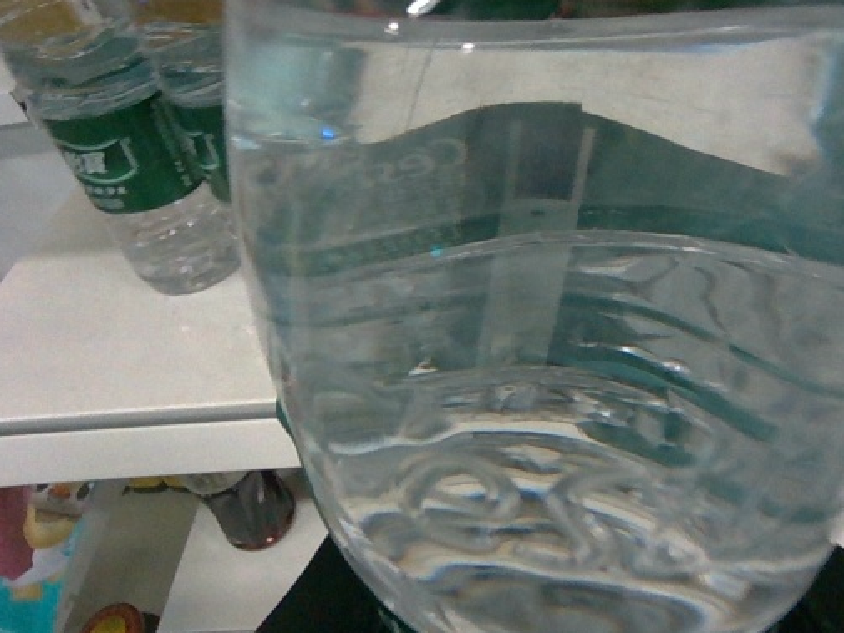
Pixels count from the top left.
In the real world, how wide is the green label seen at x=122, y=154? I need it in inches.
2.0
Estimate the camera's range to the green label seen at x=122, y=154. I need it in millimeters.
319
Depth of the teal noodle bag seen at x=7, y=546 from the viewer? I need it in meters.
0.505
